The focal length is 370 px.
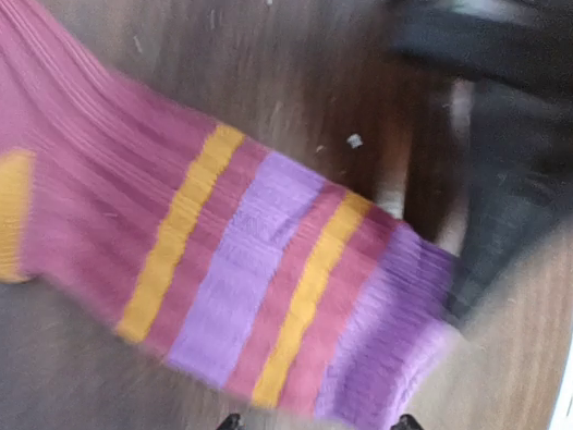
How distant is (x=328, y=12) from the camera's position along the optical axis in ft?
0.478

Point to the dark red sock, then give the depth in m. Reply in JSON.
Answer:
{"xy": [231, 265], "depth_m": 0.128}

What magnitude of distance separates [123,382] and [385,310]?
0.104 metres

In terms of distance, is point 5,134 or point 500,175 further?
point 5,134

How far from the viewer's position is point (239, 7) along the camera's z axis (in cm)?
13.8

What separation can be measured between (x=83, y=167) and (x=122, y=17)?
2.53 inches

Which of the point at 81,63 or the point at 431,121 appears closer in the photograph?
the point at 81,63

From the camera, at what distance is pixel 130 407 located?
0.120m

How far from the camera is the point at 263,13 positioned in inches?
5.51

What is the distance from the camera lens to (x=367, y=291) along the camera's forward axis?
0.132 metres

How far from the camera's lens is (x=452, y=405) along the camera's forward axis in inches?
5.74

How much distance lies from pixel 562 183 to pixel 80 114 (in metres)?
0.157

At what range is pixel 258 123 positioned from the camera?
13.7 cm

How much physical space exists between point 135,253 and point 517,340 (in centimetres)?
18.3

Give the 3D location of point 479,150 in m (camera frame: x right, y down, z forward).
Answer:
(0.051, -0.018, 0.087)

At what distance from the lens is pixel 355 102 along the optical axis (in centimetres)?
14.5

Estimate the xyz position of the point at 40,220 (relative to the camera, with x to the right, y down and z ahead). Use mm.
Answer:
(-92, 0, 117)

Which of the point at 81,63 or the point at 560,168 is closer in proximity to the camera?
the point at 560,168
